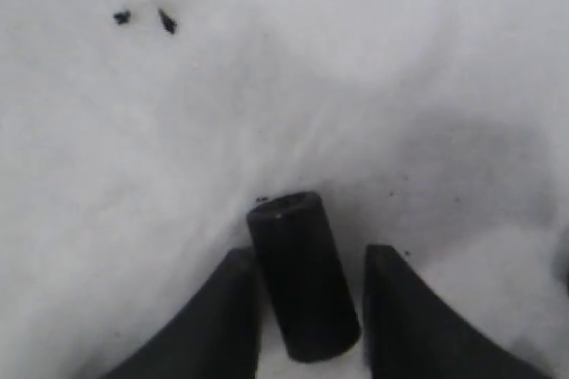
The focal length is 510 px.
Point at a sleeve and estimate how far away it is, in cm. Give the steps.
Pixel: (300, 289)
Edges: (279, 198), (329, 358)
Apparent span = √((329 − 279)² + (358 − 198)²) = 168 px
Real span ≈ 3.7 cm
Depth = focal length × real span ÷ apparent span = 510 × 3.7 ÷ 168 = 11.2 cm
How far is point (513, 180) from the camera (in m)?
0.131
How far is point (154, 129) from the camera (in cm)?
11.7
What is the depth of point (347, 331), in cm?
11.6
